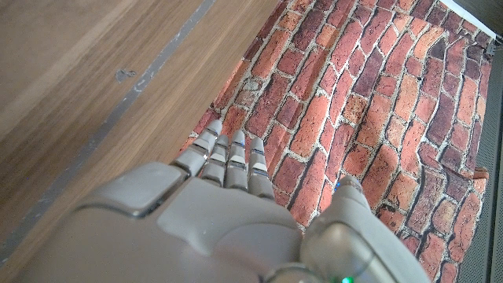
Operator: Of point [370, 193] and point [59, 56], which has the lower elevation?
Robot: point [59, 56]
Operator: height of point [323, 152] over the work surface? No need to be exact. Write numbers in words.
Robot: three hundred forty-two millimetres
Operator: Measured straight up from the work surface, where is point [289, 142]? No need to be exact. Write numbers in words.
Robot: two hundred forty-seven millimetres
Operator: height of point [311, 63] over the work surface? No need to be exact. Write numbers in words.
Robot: one hundred ninety-nine millimetres
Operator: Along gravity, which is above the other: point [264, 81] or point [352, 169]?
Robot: point [352, 169]
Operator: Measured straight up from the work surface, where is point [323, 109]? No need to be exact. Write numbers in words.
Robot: two hundred eighty-eight millimetres
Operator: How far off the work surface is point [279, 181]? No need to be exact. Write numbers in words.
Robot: two hundred seventy millimetres
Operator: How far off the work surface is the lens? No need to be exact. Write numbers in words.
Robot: one hundred fifty-seven millimetres
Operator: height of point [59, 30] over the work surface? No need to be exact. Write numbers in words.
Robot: zero millimetres
